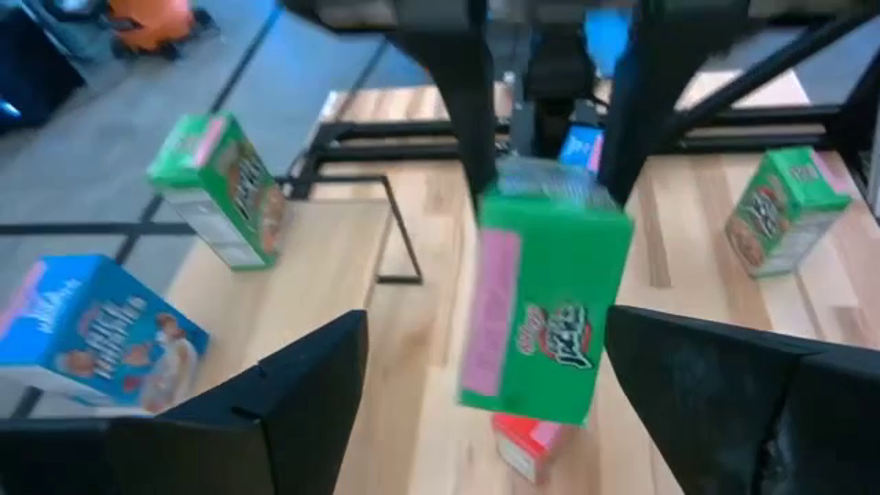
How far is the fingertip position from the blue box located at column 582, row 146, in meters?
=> Approximately 0.419 meters
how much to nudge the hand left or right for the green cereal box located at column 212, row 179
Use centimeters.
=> Left: 18.4 centimeters
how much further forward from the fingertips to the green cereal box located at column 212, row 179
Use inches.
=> Approximately 9.1 inches
